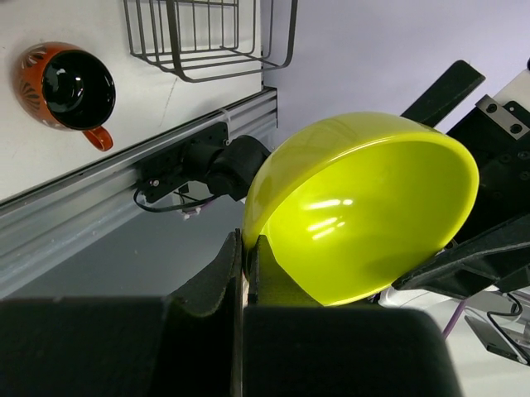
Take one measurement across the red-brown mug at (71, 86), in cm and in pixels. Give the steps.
Physical size ~ 7.7 cm
Endpoints: (53, 126), (87, 53)
Apparent size = sqrt((87 - 53)**2 + (126 - 53)**2) = 81 px
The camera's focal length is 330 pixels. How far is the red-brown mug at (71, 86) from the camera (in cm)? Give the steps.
Depth = focal length * physical size / apparent size = 330 * 7.7 / 81 = 31.4 cm
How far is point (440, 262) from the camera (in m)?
0.164
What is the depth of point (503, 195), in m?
0.199
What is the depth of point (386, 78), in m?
0.586
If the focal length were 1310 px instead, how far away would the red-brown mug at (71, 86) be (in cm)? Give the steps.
Depth = focal length * physical size / apparent size = 1310 * 7.7 / 81 = 124.5 cm
